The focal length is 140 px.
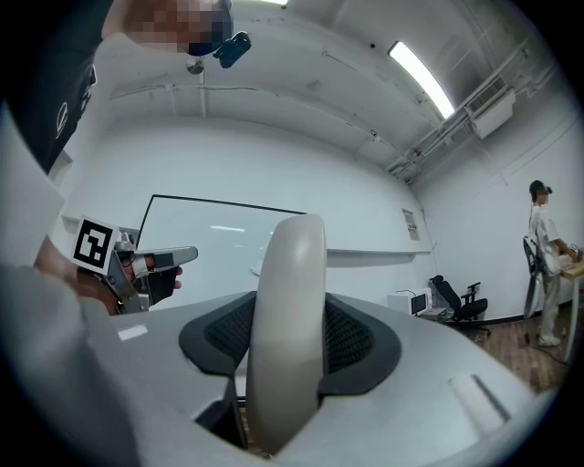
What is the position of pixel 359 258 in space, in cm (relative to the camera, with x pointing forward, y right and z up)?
(151.3, 80.7, -33.6)

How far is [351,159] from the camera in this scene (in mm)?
1970

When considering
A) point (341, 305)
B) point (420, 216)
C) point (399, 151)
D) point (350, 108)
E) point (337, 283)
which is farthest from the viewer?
point (420, 216)

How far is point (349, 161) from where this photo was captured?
1906mm

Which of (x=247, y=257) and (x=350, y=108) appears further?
(x=350, y=108)

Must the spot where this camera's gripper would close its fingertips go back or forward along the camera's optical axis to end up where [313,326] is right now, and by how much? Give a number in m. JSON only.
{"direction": "back", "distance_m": 0.031}

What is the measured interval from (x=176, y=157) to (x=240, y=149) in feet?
2.151

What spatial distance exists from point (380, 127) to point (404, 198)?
4.461 feet

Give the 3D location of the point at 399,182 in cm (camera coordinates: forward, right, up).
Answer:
(229.7, 218.0, 96.3)

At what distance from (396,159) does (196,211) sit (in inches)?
120.66

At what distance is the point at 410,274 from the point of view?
1712 mm

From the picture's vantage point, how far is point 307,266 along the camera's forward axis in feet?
0.315

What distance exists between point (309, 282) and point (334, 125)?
2322 millimetres

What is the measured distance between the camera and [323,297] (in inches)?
3.47

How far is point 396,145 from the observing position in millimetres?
1908

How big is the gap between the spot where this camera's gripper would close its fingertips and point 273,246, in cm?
4.1

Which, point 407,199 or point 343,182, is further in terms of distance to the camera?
point 407,199

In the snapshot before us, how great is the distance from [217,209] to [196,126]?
1.339 m

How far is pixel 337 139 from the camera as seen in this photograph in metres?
1.886

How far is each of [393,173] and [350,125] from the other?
60.58 inches

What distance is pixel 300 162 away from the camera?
1.532 meters

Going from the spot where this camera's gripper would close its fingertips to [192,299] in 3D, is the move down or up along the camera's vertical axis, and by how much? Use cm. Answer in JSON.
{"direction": "down", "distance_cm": 35.4}

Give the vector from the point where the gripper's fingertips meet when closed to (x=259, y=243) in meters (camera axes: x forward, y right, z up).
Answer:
(0.799, -0.208, -0.039)

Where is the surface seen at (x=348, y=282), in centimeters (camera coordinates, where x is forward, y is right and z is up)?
(136.1, 60.3, -55.8)

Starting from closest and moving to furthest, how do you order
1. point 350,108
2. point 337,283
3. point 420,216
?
point 337,283
point 350,108
point 420,216

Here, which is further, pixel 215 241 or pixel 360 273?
pixel 360 273

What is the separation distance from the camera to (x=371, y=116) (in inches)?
61.61
